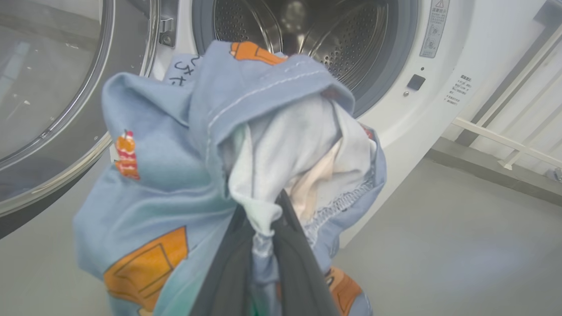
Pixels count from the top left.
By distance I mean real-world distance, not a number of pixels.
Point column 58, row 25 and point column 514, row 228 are 152.7 centimeters apart.
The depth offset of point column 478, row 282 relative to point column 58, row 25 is 54.6 centimeters.
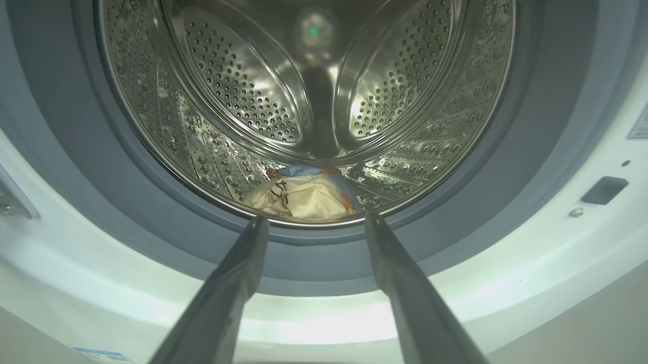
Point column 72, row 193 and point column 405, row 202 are 25.1 centimeters apart.
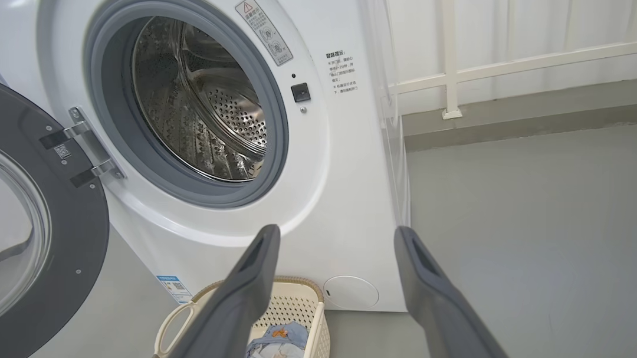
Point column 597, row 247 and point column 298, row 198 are 59.5 centimeters apart.
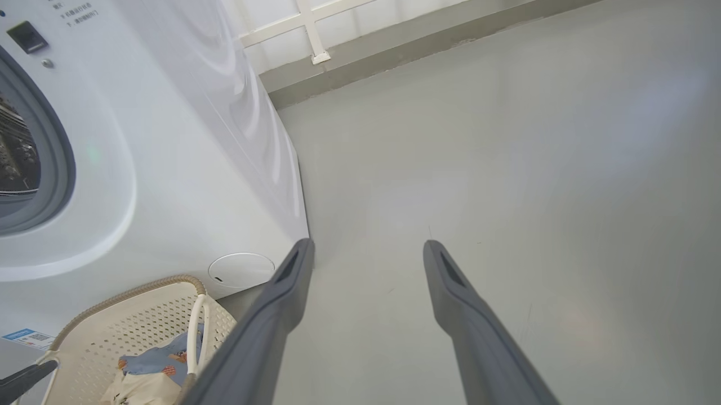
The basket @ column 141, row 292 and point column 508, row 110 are 82.8 centimeters apart.
